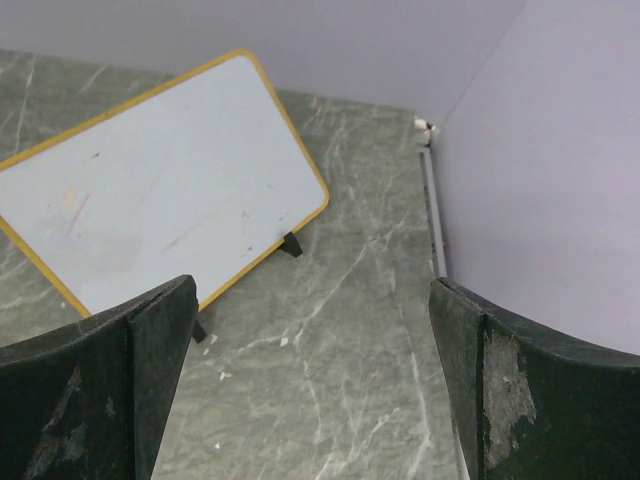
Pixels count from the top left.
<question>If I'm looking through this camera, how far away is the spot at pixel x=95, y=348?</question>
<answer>Approximately 8.1 cm.</answer>
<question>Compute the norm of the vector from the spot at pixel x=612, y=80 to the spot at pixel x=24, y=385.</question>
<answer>Roughly 43.1 cm in a straight line.</answer>
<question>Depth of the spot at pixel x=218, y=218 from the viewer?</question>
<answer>That's 42.9 cm.</answer>
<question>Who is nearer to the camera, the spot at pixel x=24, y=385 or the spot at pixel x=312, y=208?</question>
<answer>That's the spot at pixel x=24, y=385.</answer>
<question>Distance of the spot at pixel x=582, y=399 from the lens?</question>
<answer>Estimated at 6.4 cm.</answer>
